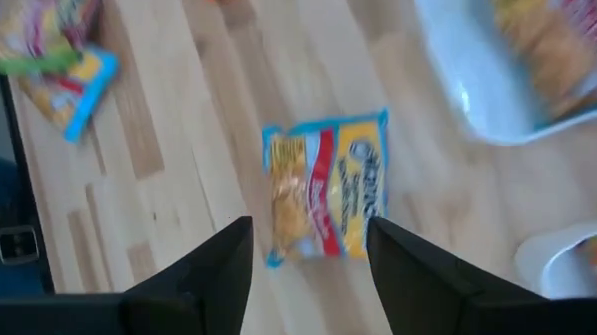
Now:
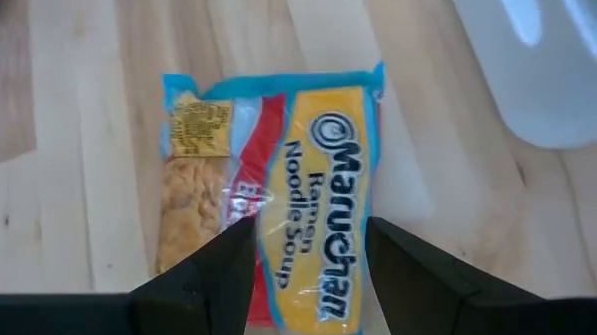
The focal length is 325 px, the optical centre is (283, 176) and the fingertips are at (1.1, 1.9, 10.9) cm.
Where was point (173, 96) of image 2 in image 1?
[269, 137]
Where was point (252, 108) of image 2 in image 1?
[315, 139]
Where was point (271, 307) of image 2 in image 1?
[339, 245]
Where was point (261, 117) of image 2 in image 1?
[321, 144]
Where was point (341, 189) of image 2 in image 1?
[369, 181]
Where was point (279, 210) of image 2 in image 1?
[337, 195]
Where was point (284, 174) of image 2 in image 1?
[338, 176]
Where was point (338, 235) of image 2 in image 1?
[370, 206]
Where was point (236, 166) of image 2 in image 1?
[310, 173]
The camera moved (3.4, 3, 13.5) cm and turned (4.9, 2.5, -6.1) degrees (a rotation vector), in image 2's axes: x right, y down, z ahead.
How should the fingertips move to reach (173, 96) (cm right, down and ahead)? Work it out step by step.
Match in image 1: (269, 137)
Lens distortion: small
Corrected for the turn = (269, 137) rotated by (-4.9, -2.5, 6.1) degrees = (258, 163)
Disparity in x = 258 − 173 = 85 px
Pixels from centre = 258 − 283 = -25 px
Depth = (focal length × move right − pixels from centre × move ahead) / disparity = (325 × 3.4 − (-25) × 13.5) / 85 = (1105 − (-337.5)) / 85 = 1442.5 / 85 = 17.0 cm
Right of the camera = (x − centre x) × depth / focal length = (173 − 283) × 17.0 / 325 = -5.8 cm
Down from the camera = (y − centre y) × depth / focal length = (96 − 176) × 17.0 / 325 = -4.2 cm
Offset = (right, down, depth) − fingertips = (-5.8, -4.2, 17.0) − (1.1, 1.9, 10.9) = (-6.9, -6.1, 6.1) cm
Would closing now pinch that exact spot? no
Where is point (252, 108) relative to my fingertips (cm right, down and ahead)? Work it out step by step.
Match in image 1: (315, 139)
Lens distortion: small
Corrected for the turn = (315, 139) rotated by (-4.9, -2.5, 6.1) degrees = (303, 170)
Disparity in y = 170 − 108 = 62 px
Pixels from centre = 170 − 176 = -6 px
Depth = (focal length × move down − pixels from centre × move ahead) / disparity = (325 × 3 − (-6) × 13.5) / 62 = (975 − (-81)) / 62 = 1056 / 62 = 17.0 cm
Right of the camera = (x − centre x) × depth / focal length = (252 − 283) × 17.0 / 325 = -1.6 cm
Down from the camera = (y − centre y) × depth / focal length = (108 − 176) × 17.0 / 325 = -3.6 cm
Offset = (right, down, depth) − fingertips = (-1.6, -3.6, 17.0) − (1.1, 1.9, 10.9) = (-2.7, -5.5, 6.1) cm
Would closing now pinch that exact spot? no
